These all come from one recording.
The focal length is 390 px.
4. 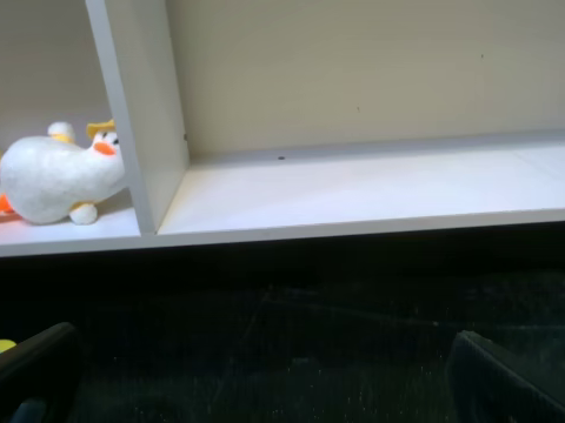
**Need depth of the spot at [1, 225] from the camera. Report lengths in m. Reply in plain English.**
About 0.334 m.

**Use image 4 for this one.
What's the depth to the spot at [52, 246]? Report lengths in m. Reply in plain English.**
Close to 0.310 m.

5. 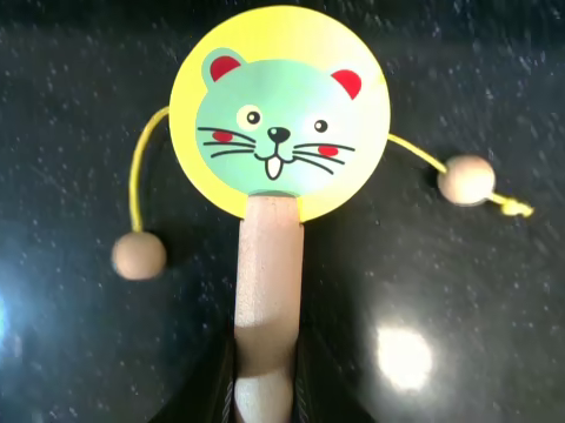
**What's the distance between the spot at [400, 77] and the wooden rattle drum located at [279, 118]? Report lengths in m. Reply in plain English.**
Looks like 0.035 m.

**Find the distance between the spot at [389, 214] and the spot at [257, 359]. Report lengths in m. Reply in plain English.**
My estimate is 0.047 m.

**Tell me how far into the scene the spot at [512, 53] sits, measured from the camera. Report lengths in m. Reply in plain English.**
The spot at [512, 53] sits about 0.098 m away.

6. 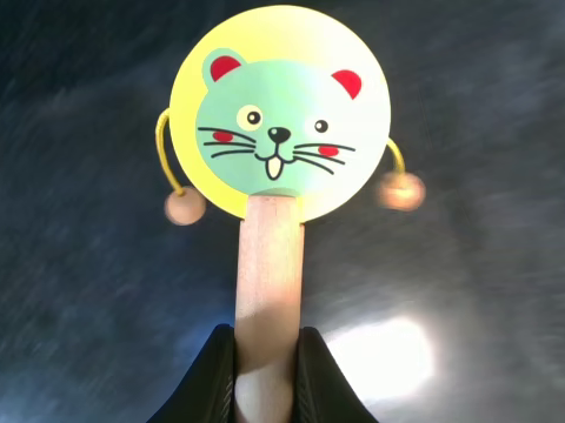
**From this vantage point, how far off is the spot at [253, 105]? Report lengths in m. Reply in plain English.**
Its depth is about 0.087 m.

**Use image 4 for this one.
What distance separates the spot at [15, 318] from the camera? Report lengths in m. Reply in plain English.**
It's 0.363 m away.

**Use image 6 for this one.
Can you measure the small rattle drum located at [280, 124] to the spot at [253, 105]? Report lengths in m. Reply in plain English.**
Estimated: 0.007 m.

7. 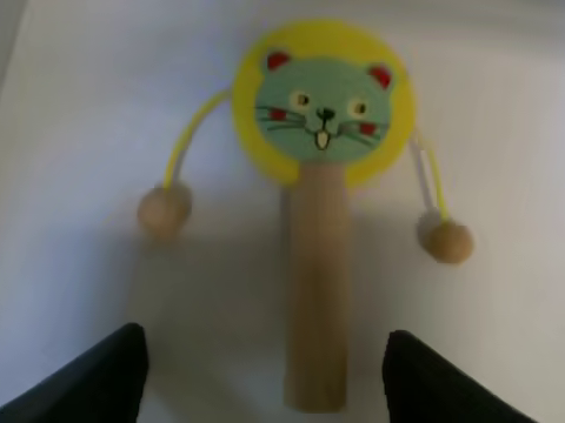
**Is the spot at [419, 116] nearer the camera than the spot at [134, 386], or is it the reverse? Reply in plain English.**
Closer: the spot at [134, 386]

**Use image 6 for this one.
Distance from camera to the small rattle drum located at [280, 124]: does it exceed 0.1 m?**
no

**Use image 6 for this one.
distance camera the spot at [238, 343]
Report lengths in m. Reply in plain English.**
0.086 m from the camera.

